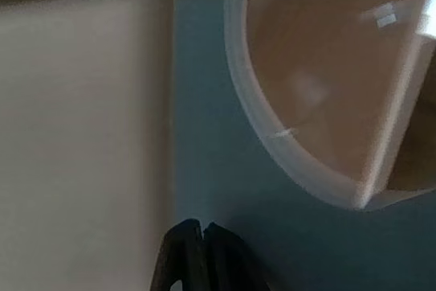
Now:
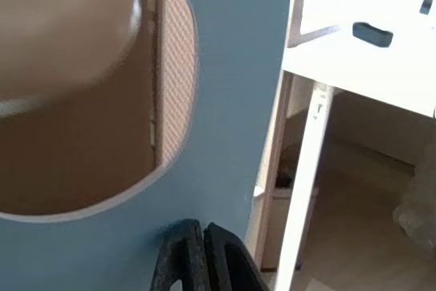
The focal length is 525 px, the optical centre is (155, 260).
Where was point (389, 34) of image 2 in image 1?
out of view
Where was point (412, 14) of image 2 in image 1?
out of view
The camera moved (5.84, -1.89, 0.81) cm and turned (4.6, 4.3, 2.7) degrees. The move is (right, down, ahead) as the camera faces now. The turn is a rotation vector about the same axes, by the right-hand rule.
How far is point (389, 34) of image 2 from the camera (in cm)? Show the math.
Match in image 1: out of view, so can't triangulate
Estimated depth ~ 96.3 cm
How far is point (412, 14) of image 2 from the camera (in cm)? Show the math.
Match in image 1: out of view, so can't triangulate
Estimated depth ~ 102.7 cm
